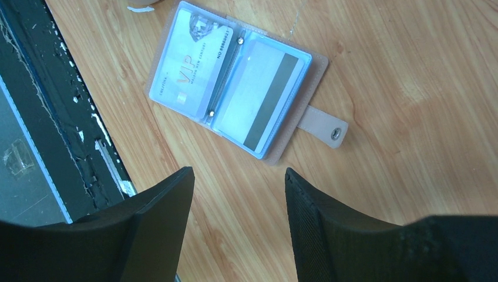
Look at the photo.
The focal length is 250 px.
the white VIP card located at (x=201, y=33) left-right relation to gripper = Left
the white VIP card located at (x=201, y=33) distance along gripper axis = 13.5 centimetres
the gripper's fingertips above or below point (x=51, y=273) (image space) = Above
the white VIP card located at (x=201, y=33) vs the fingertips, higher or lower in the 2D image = Higher
